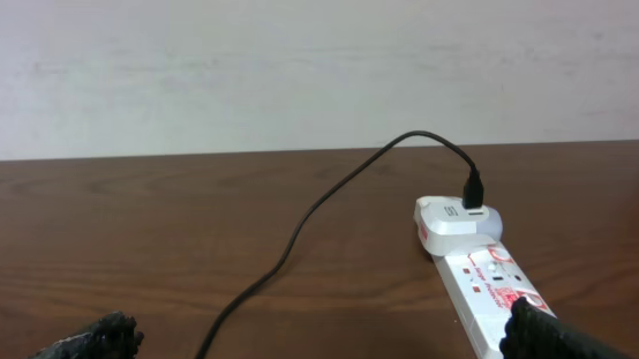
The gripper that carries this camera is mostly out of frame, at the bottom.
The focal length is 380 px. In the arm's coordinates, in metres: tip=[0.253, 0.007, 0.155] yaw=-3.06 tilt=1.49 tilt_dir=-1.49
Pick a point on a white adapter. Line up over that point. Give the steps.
White adapter: at (459, 232)
Going straight down, the gripper lands: below the image
Gap right in the image ≈ 0.126 m
Gap up in the image ≈ 0.210 m
Image right, in the arm's axes = (cos(yaw), sin(yaw)) = (cos(-3.06), sin(-3.06)) = (-0.997, -0.082)
Image up, in the arm's axes = (-sin(yaw), cos(yaw)) = (0.082, -0.997)
Move = gap right × image right + gap up × image up = 0.126 × (-0.997, -0.082) + 0.210 × (0.082, -0.997) = (-0.108, -0.220) m
Target = tip + move = (0.253, 0.007) + (-0.108, -0.220) = (0.145, -0.213) m
Length of the move = √((-0.108)² + (-0.220)²) = 0.245 m
Lined up already (within 0.02 m)? 0.245 ≥ 0.02, so no
